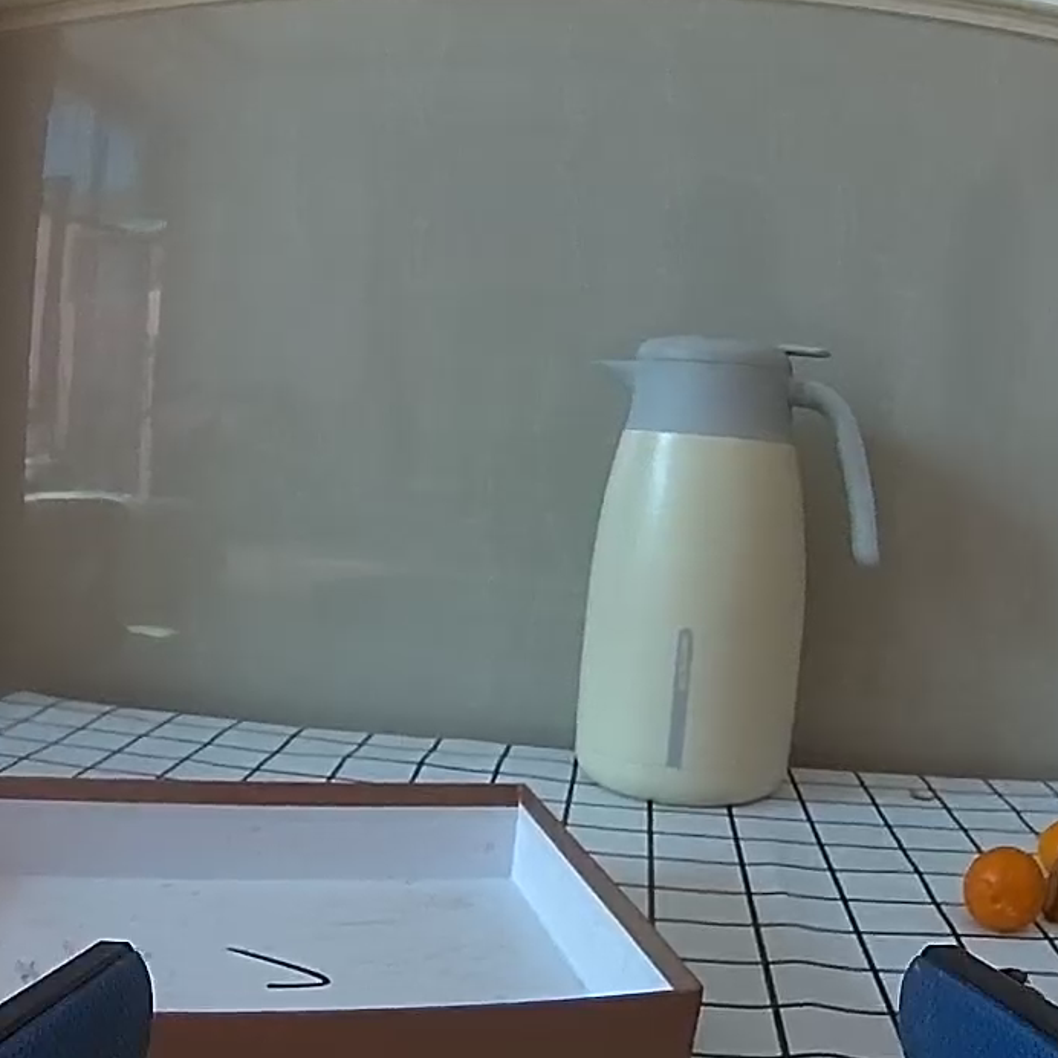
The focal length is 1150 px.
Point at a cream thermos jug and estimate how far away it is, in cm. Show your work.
Location: (696, 564)
Opposite edges: (712, 803), (751, 345)
Size in pixels = √((751 − 712)² + (803 − 345)²) = 460 px
True size ≈ 27.4 cm
Depth = focal length × true size ÷ size in pixels = 1150 × 27.4 ÷ 460 = 68.5 cm
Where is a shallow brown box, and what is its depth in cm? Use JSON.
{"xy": [364, 963], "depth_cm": 44.4}
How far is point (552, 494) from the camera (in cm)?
79.4
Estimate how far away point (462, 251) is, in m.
0.773
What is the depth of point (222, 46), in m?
0.762
